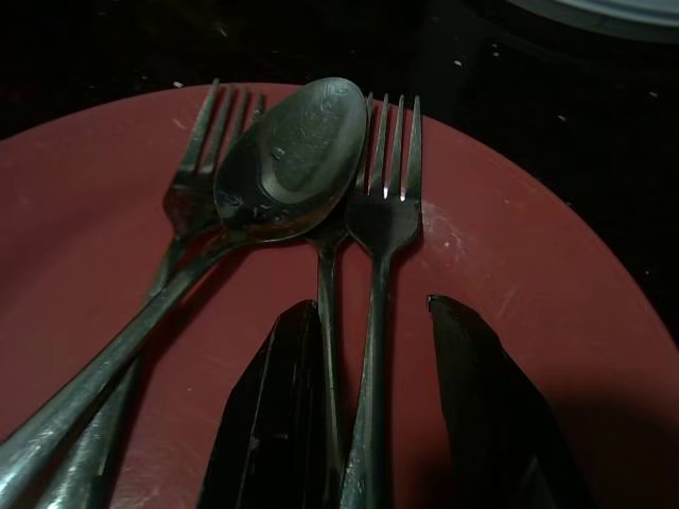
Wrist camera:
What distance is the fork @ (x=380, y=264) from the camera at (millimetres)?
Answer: Roughly 111 mm.
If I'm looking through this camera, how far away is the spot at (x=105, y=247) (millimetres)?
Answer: Roughly 120 mm.
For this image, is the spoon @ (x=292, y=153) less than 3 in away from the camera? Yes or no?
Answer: no
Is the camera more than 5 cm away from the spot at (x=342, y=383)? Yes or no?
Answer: yes
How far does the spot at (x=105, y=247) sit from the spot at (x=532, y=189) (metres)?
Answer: About 0.126 m.
